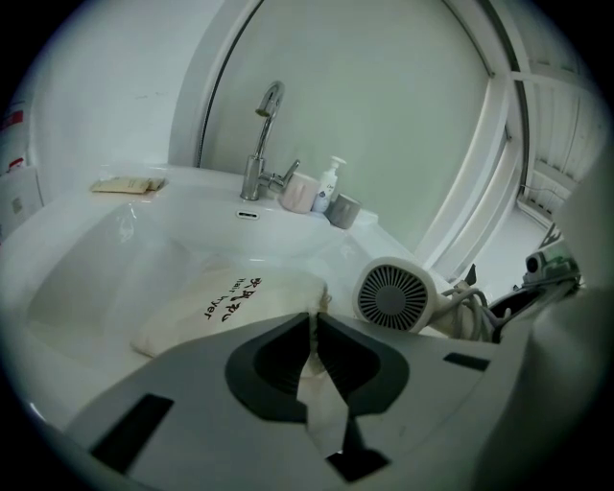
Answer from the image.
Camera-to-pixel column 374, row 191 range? About 682 mm.
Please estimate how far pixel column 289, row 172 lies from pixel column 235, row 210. About 159 mm.
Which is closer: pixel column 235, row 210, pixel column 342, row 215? Pixel column 235, row 210.
